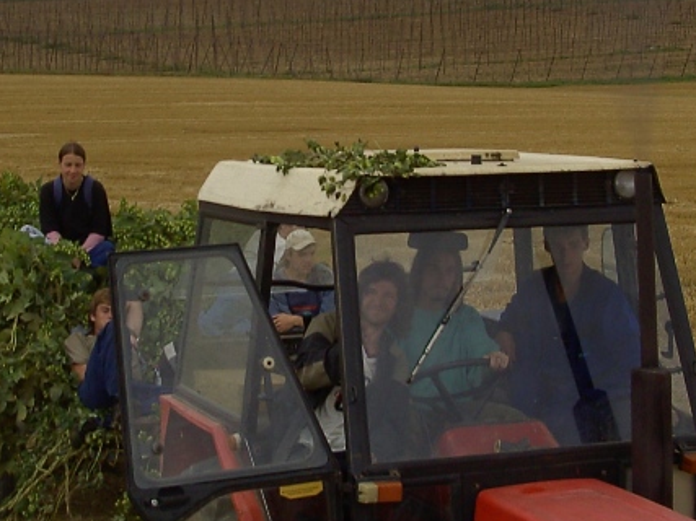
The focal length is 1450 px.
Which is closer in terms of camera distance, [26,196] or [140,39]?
[26,196]

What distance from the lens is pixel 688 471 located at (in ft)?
14.6

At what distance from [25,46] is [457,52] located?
61.6ft

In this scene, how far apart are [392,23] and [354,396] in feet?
211

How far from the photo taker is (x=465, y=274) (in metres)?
4.40

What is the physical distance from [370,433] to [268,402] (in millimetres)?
455

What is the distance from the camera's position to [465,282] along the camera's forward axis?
14.4 ft

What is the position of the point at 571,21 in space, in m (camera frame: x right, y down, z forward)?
(9.77, -10.45, 63.16)

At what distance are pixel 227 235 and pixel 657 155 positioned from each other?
855 inches

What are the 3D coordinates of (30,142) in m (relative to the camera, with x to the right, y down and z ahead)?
(-6.56, -2.43, 29.61)

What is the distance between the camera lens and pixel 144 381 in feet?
15.5

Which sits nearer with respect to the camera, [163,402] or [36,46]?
[163,402]

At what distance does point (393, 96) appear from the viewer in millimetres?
42172

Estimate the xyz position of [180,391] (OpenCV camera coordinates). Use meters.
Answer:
(-0.59, 0.46, 5.09)

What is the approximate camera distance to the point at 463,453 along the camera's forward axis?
429 cm

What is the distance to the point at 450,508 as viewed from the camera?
4233 mm

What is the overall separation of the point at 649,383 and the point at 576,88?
45.6 m

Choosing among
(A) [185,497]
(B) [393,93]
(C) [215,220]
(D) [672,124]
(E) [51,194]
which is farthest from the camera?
(B) [393,93]

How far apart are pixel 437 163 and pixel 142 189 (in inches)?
697

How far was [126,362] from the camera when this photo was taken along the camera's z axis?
4.65 meters

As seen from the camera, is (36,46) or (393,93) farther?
(36,46)

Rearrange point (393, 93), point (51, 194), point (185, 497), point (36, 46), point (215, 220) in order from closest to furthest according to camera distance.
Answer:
point (185, 497), point (215, 220), point (51, 194), point (393, 93), point (36, 46)

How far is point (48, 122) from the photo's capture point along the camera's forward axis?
33823mm
